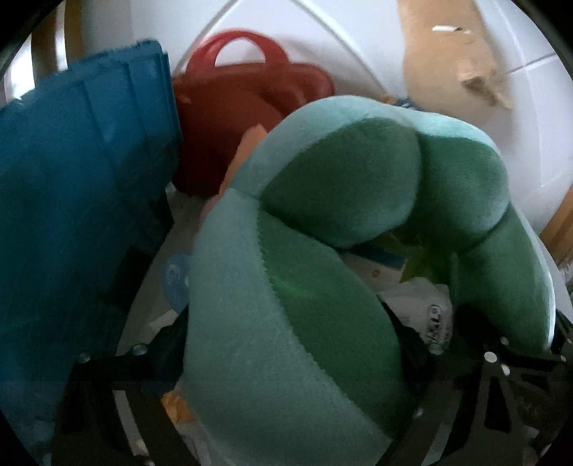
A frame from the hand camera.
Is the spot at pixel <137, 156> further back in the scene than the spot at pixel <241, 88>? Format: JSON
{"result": false}
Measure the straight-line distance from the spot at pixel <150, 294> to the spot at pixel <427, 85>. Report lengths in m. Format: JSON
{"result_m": 0.462}
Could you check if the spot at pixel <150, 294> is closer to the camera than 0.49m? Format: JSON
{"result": true}
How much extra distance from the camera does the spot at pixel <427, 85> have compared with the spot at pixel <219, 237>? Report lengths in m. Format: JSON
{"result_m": 0.091}
